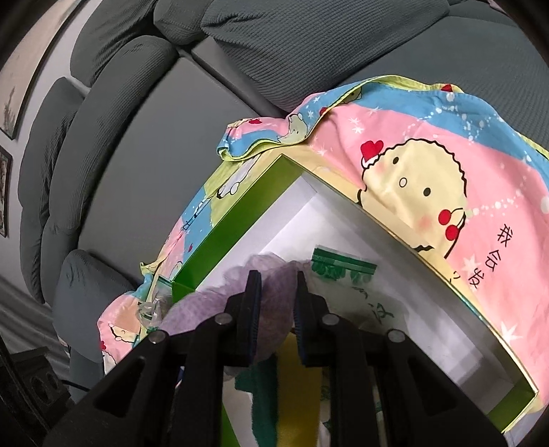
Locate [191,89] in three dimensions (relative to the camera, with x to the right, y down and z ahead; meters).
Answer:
(-0.221, -0.353, 0.467)

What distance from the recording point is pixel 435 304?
0.119 metres

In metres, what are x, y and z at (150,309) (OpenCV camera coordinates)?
(-0.229, 0.159, 0.332)

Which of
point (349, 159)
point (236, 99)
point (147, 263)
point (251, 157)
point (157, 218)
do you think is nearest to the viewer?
point (349, 159)

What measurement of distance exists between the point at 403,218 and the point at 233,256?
0.196m

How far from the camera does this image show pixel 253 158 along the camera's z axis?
0.441 metres

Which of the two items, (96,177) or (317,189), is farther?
(96,177)

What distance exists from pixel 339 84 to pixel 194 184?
1.494 feet

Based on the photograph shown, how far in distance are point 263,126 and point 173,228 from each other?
408 millimetres

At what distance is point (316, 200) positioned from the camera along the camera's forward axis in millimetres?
251

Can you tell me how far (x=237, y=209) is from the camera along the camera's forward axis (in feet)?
0.760

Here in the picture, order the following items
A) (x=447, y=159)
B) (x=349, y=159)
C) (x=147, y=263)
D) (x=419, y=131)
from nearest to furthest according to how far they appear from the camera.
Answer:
(x=447, y=159) → (x=419, y=131) → (x=349, y=159) → (x=147, y=263)

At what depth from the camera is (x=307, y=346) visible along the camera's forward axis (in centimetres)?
7.2

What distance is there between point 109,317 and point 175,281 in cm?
51.3

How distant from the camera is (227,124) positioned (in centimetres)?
52.6

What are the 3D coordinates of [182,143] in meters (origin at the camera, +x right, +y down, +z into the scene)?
(-0.250, -0.216, 0.528)

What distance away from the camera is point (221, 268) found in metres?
0.264

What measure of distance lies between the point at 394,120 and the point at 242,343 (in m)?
0.275

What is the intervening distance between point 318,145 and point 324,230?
18.4 cm

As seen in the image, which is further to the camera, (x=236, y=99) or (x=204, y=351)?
(x=236, y=99)

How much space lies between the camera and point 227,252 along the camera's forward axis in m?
0.255

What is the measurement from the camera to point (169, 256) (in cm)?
57.8

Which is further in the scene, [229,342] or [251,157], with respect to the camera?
[251,157]
